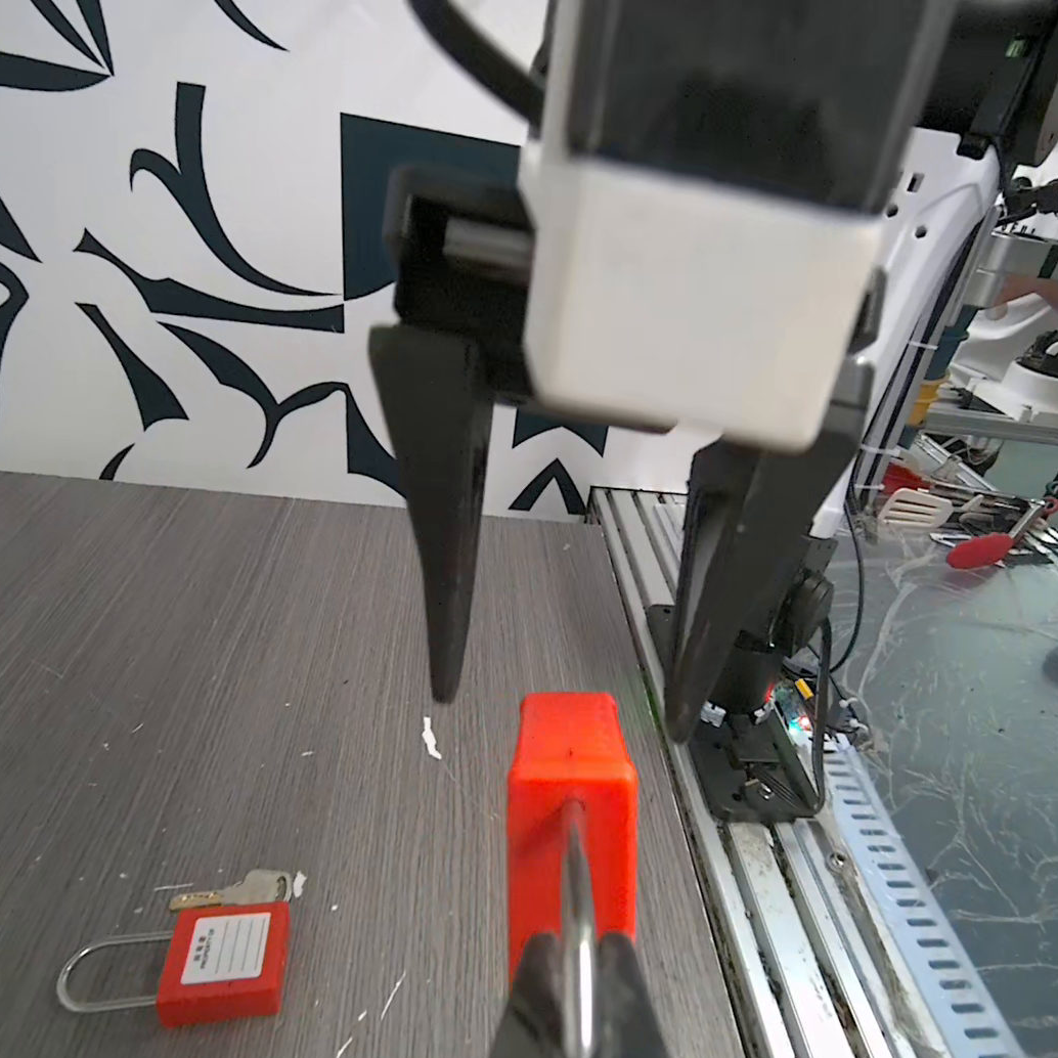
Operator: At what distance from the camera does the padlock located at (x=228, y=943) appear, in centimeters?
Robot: 29.3 centimeters
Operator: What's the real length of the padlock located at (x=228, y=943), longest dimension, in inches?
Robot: 3.8 inches
